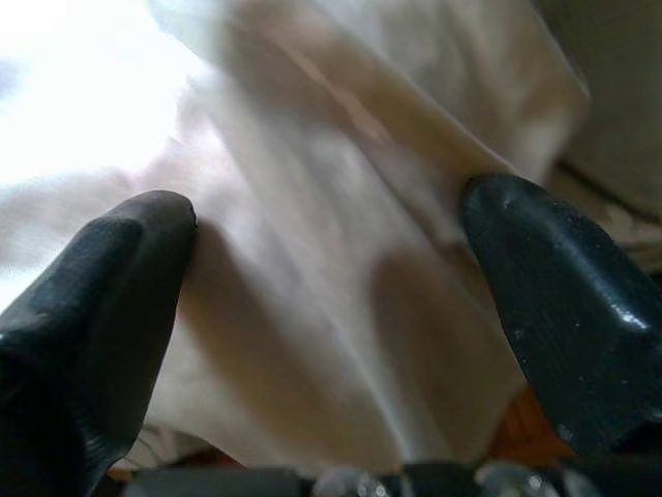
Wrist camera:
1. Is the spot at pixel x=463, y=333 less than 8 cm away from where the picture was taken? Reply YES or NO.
NO
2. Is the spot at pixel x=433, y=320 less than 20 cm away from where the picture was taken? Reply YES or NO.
YES
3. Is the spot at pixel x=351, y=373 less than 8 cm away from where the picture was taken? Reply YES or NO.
NO
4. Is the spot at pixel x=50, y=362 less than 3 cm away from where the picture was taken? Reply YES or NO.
NO
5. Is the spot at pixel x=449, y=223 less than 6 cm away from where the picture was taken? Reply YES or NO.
NO
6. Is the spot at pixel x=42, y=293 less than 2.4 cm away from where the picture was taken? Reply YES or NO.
NO
